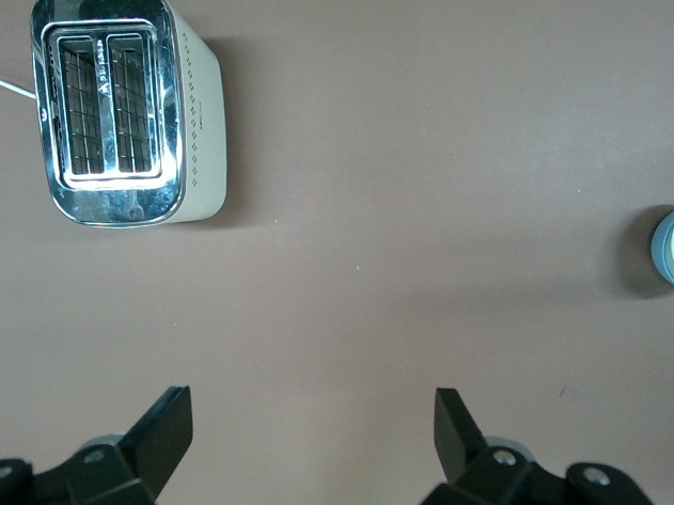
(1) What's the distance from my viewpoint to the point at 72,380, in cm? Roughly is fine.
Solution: Looks like 65 centimetres.
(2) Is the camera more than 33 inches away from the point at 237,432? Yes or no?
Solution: no
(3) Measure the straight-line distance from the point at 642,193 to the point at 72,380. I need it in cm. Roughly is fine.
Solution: roughly 91 centimetres
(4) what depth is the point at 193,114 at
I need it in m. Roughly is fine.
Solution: Somewhere near 0.47 metres.
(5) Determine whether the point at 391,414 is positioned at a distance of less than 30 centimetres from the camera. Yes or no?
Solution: no
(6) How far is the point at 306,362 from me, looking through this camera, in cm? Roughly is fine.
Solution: Roughly 63 centimetres from the viewpoint.
